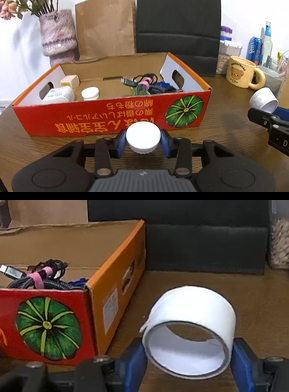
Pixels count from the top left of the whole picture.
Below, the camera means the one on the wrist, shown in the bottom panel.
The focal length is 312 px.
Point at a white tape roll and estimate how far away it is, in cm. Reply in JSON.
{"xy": [197, 309], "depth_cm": 13.1}
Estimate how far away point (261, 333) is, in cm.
28.2
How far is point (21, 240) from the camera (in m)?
0.43
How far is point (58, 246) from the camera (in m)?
0.43
